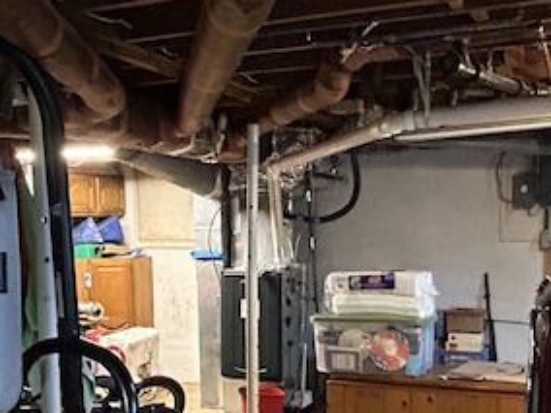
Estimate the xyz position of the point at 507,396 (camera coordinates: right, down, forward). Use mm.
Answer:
(1428, 1170, 4525)

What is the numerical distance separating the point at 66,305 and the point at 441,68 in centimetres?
189

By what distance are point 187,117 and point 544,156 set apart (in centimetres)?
296

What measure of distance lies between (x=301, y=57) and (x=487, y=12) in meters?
0.94

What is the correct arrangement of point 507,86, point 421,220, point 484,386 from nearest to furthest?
point 507,86, point 484,386, point 421,220

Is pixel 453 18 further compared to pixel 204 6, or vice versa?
pixel 453 18

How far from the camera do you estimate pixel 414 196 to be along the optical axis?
602 centimetres

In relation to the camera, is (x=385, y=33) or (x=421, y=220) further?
(x=421, y=220)

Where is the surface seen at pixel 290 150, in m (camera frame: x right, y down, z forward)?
(0.10, -0.36, 5.06)

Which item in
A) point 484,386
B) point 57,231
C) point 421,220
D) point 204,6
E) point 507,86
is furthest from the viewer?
point 421,220

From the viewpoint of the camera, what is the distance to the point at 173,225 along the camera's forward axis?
7.50 meters

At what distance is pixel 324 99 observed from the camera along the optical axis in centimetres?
356

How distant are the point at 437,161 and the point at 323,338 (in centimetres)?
179

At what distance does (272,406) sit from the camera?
5.39 meters

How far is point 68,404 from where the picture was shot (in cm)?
244

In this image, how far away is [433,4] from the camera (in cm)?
270

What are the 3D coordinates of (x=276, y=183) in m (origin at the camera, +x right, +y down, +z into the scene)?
(0.01, -0.16, 5.46)

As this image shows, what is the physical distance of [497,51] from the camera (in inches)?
146

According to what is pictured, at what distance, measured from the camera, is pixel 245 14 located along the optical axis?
2022 millimetres

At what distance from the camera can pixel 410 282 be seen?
15.8 feet

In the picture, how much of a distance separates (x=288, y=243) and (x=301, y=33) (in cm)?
296

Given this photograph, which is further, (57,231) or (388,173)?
(388,173)

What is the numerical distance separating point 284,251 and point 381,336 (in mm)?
1225
